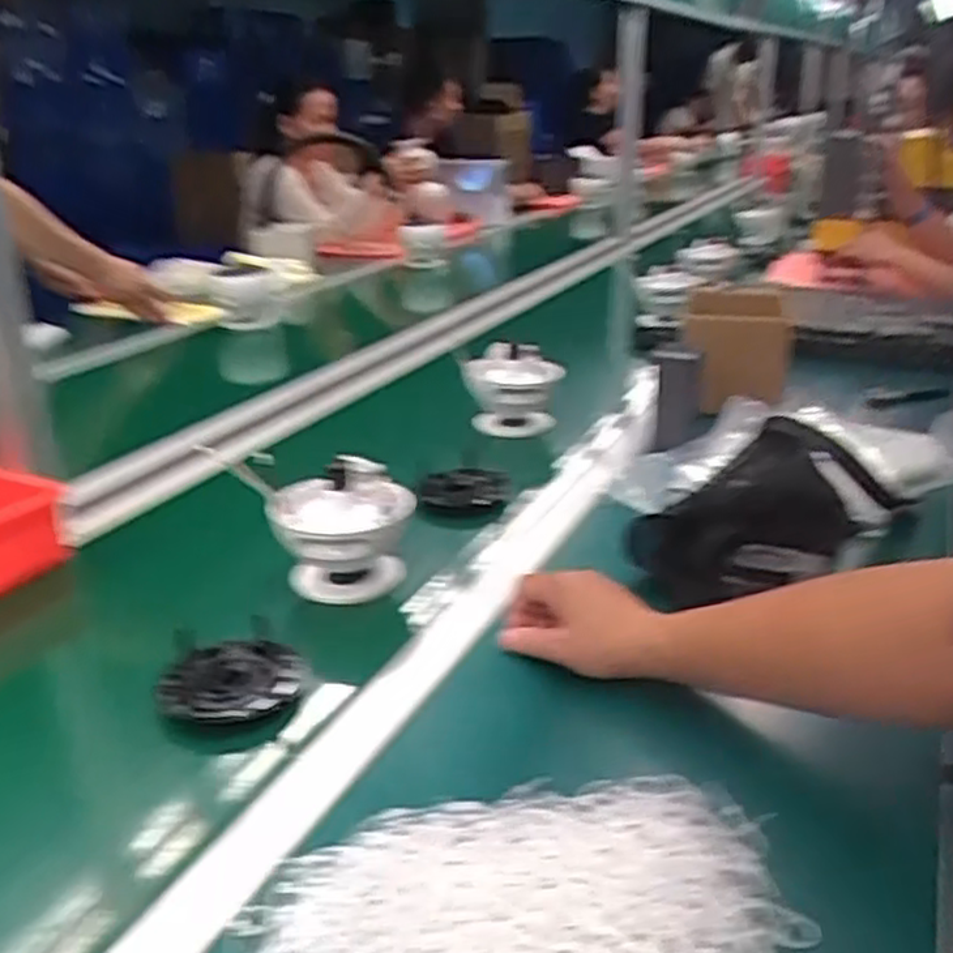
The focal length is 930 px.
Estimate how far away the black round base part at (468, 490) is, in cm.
104.7
